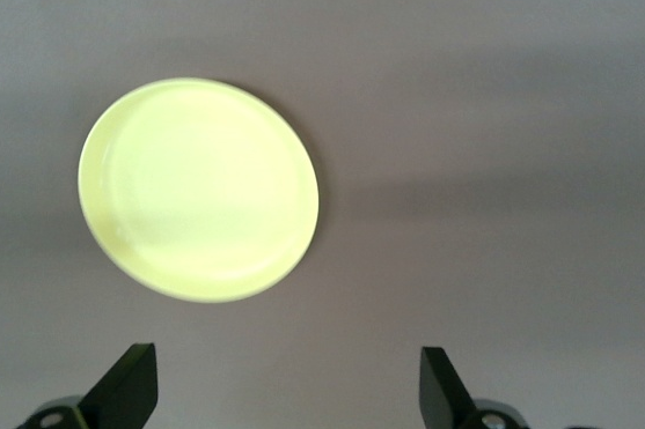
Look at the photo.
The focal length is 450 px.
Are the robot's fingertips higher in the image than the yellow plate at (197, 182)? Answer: No.
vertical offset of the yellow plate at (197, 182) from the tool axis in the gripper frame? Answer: Up 47 millimeters.
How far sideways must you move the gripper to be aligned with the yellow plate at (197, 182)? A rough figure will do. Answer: Left 87 millimeters.
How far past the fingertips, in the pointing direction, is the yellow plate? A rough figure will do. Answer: 201 millimeters.
